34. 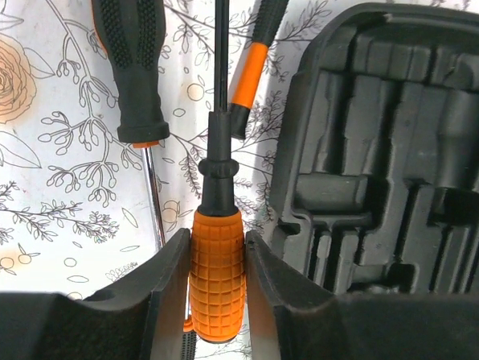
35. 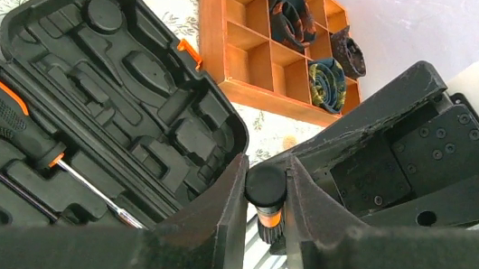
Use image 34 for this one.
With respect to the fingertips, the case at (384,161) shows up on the right side of the frame.
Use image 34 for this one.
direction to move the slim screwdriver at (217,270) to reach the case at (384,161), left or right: right
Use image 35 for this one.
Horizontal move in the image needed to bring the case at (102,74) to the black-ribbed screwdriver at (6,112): left.
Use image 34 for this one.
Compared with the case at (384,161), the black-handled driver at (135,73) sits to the left in the photo.
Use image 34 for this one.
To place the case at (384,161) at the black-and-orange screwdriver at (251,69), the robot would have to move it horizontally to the left in the image.
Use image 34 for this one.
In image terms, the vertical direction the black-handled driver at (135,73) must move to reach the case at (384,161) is down.
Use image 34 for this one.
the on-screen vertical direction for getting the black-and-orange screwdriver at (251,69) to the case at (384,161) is down
